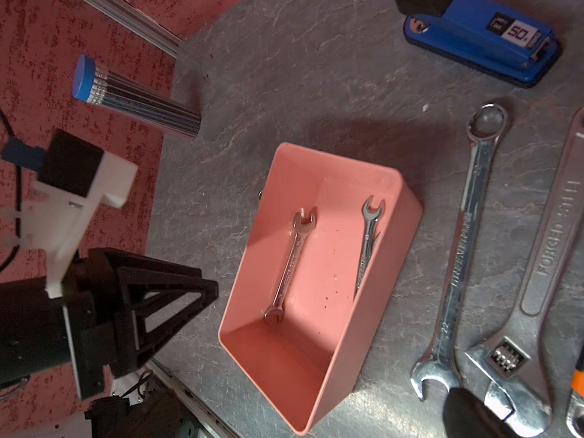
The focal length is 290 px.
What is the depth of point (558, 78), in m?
0.237
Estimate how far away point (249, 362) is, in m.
0.326
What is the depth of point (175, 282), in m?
0.220
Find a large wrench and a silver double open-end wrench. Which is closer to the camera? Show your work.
Large wrench: pixel (435, 367), depth ≈ 26.6 cm
Silver double open-end wrench: pixel (272, 317), depth ≈ 39.2 cm
Compare the depths: 26.6 < 39.2
Closer: large wrench
